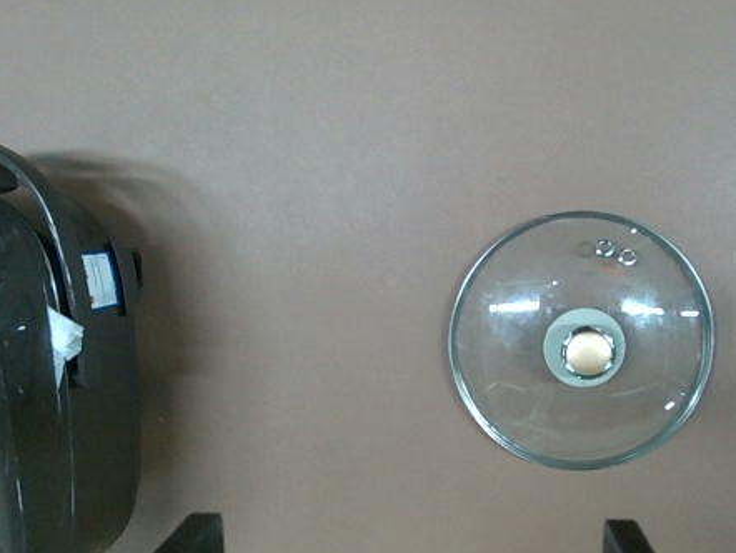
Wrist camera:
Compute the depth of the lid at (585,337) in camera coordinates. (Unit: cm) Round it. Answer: The camera is 54 cm from the lid at (585,337).
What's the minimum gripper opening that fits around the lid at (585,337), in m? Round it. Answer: The lid at (585,337): about 0.24 m.
